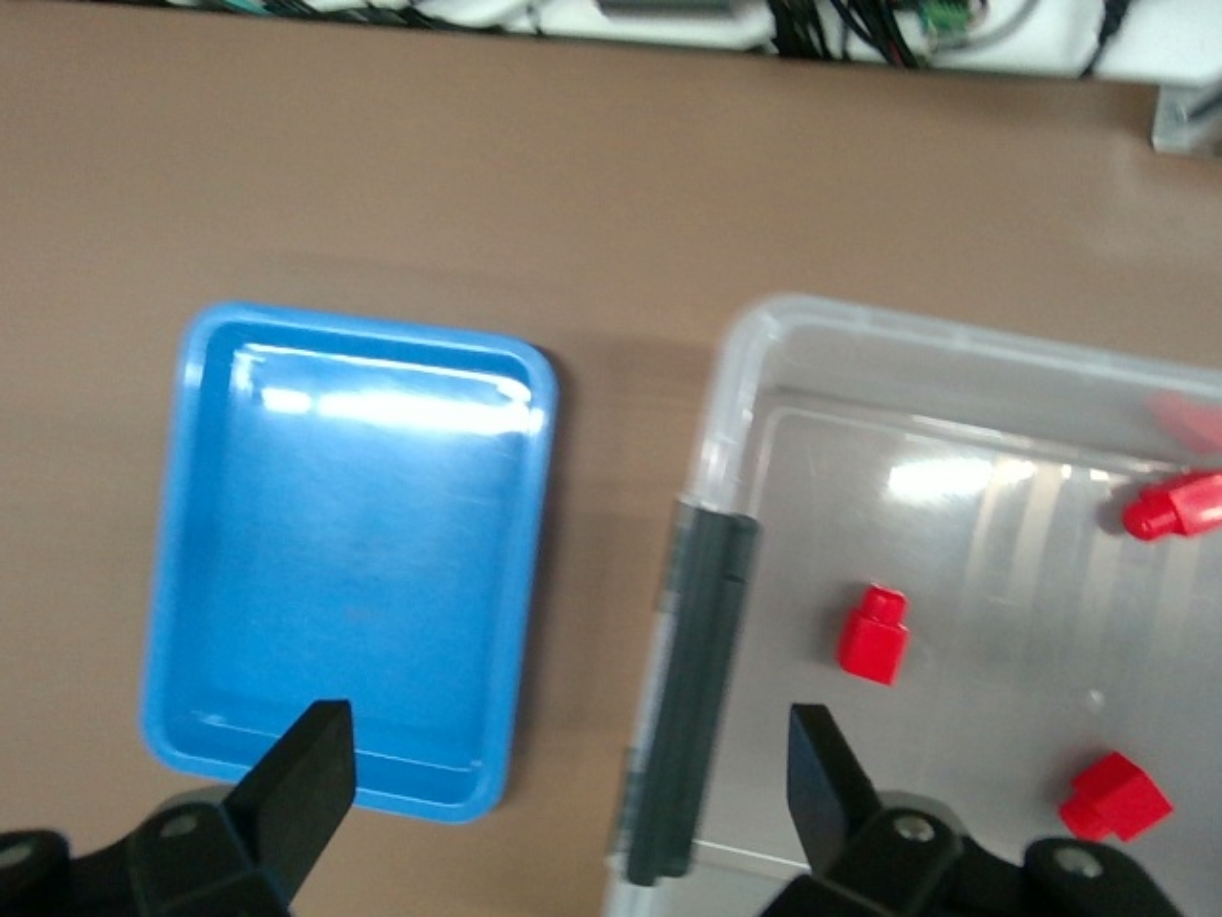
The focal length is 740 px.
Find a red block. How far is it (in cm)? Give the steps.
Location: (873, 633)
Endpoints: (861, 678), (890, 590)
Size in pixels = √((890 − 861)² + (678 − 590)²) = 93 px
True size ≈ 5.9 cm
Distance = focal length × true size ÷ size in pixels = 740 × 5.9 ÷ 93 = 46.9 cm
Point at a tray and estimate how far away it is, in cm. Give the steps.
Location: (344, 554)
Endpoints: (158, 535), (531, 587)
Size in pixels = √((531 − 158)² + (587 − 535)²) = 377 px
True size ≈ 26.8 cm
Distance = focal length × true size ÷ size in pixels = 740 × 26.8 ÷ 377 = 52.6 cm
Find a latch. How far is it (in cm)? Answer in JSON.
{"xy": [697, 688], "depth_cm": 34.0}
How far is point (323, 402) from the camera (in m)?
0.53
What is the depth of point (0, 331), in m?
0.55
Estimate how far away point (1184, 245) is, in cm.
47.7
